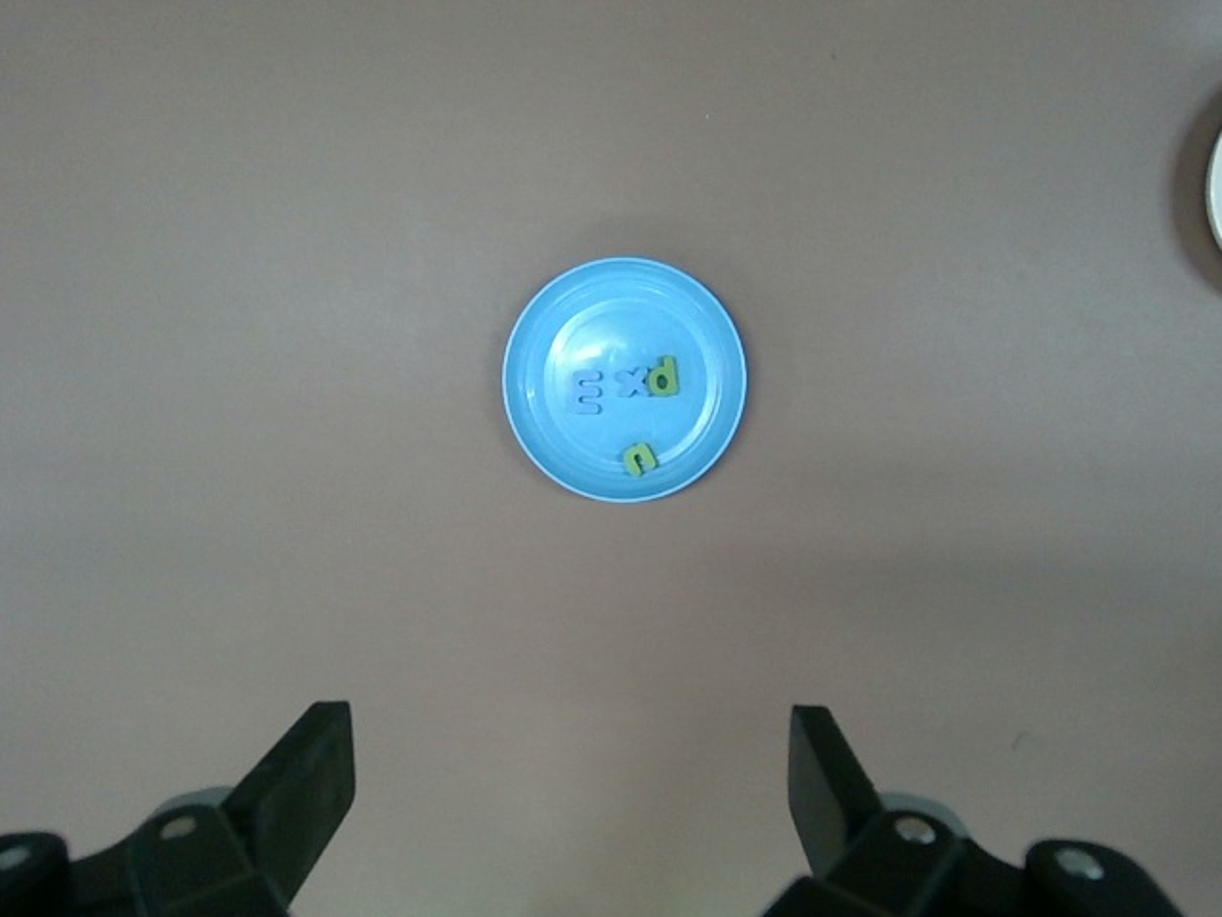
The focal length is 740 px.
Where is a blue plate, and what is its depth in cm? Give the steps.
Position in the image: (625, 363)
Opposite edges: (624, 258), (624, 501)
Size in the image = 501 - 258 = 243 px
Actual size ≈ 19.8 cm
Distance from the camera = focal length * actual size / size in the image = 740 * 19.8 / 243 = 60.3 cm
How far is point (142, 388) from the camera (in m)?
0.65
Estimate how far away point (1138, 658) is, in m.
0.64
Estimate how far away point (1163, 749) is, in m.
0.65
